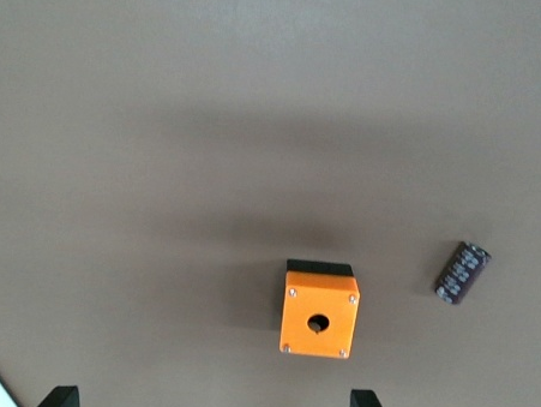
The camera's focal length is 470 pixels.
Prompt: Find the depth of pixel [395, 135]. In mm, please. Roughly is fine. Just the number.
Response: 459

Prompt: In three-dimensional space, how far apart are pixel [395, 135] and pixel [523, 197]? In mm, please. Roughly is fine. Just the number.
Response: 146

Prompt: Tell me if pixel [427, 336] is beyond 1200 millimetres from the camera. Reply YES or NO.
Response: NO

Prompt: Tell me the distance from the camera to pixel [523, 197]. In mm, please. Roughly is fine. Just the number.
Response: 474

Prompt: Where along the depth axis is pixel [208, 316], counting from the camera? In mm, please. Roughly is fine. Just the number.
Response: 534

Prompt: Can you tell how far pixel [175, 365] is from the camera? In mm, please. Roughly is fine. Just the number.
Response: 558

Prompt: What's the spatial distance between pixel [175, 365] and pixel [427, 336]? In mm, please. Roughly is fine. Just the number.
Response: 302

Prompt: What's the camera's distance to pixel [14, 226]? In mm, please. Roughly is fine. Just the number.
Response: 506

